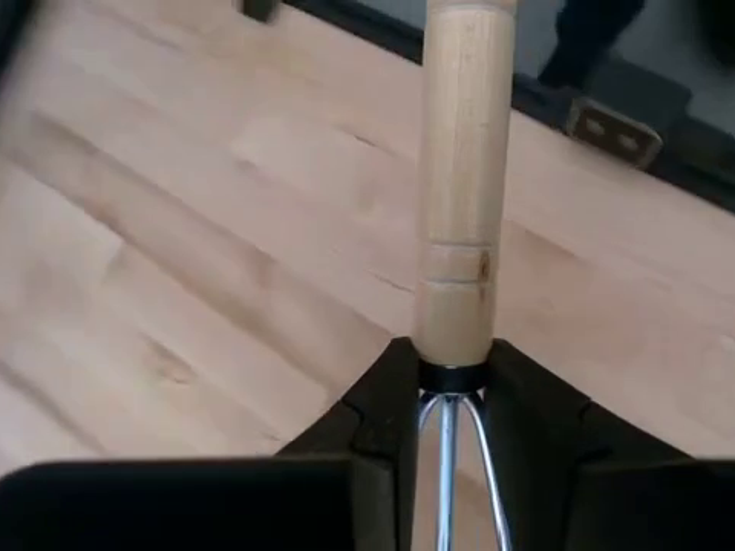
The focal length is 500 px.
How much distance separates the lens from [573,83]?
0.28 metres

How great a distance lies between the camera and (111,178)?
14.67 inches

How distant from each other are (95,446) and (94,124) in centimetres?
23.2

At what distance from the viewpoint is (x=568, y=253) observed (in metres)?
0.27

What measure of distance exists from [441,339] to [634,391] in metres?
0.21

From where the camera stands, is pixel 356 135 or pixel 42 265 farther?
pixel 42 265

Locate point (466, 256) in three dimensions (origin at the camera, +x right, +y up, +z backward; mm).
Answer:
(19, 4, -94)

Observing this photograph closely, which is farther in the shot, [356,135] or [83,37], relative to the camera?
[83,37]

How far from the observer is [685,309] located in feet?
0.81

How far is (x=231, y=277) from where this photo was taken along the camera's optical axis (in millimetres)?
335

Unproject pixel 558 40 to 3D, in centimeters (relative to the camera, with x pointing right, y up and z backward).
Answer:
(11.1, 13.7, -28.1)

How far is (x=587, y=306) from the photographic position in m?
0.26

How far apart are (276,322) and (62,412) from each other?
0.596ft

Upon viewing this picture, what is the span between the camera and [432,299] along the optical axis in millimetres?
96

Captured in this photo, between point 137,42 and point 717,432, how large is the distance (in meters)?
0.45

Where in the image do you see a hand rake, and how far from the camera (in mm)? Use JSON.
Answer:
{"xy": [461, 198], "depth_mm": 93}

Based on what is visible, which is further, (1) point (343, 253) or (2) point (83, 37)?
(2) point (83, 37)

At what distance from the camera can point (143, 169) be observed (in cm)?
36.4
